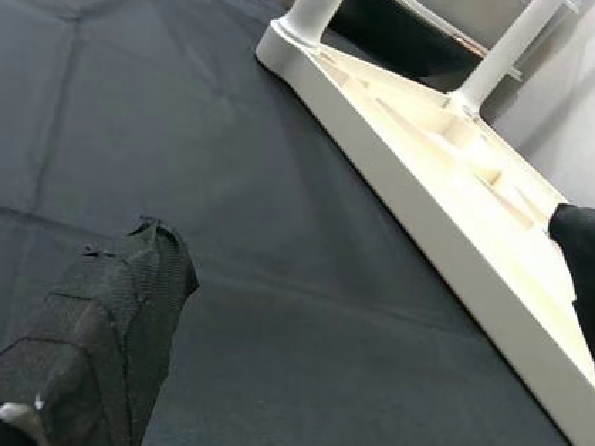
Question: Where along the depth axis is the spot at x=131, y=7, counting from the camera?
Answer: The spot at x=131, y=7 sits about 477 mm away.

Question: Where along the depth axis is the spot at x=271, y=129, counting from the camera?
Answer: The spot at x=271, y=129 sits about 463 mm away.

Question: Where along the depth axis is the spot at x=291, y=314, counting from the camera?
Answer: The spot at x=291, y=314 sits about 299 mm away.

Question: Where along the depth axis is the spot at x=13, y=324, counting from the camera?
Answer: The spot at x=13, y=324 sits about 204 mm away.

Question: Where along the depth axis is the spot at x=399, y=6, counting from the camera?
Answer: The spot at x=399, y=6 sits about 842 mm away.

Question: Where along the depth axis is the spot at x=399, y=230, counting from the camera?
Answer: The spot at x=399, y=230 sits about 461 mm away.

